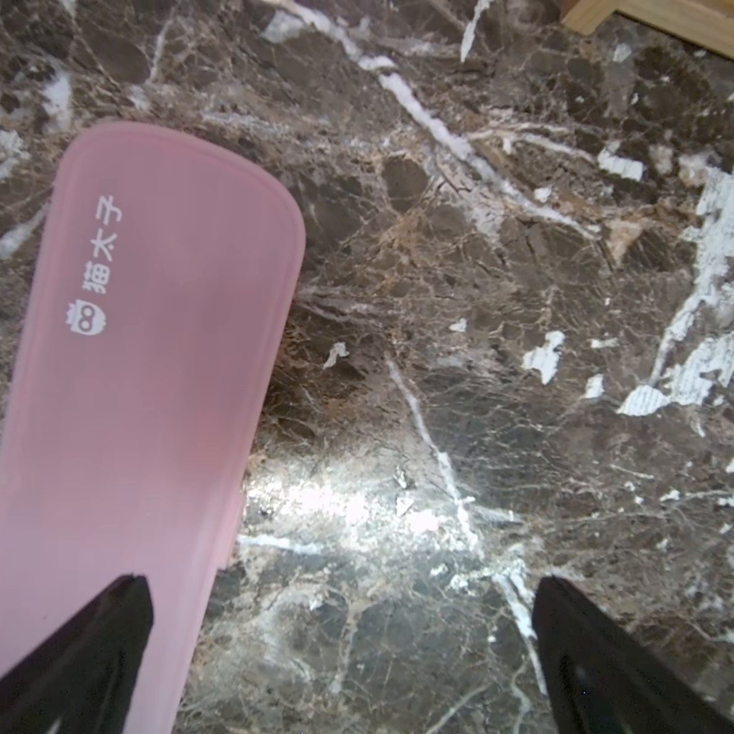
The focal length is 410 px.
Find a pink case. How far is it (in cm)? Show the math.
Position in the image: (151, 329)
Endpoints: (7, 410), (244, 465)
Size in the image = sqrt((244 - 7)^2 + (465 - 410)^2) = 243 px
Real size ≈ 7.2 cm
Distance from the camera = focal length * real size / size in the image = 410 * 7.2 / 243 = 12.1 cm
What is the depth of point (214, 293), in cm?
12.4
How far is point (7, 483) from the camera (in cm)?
12.7
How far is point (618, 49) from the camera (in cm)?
14.3
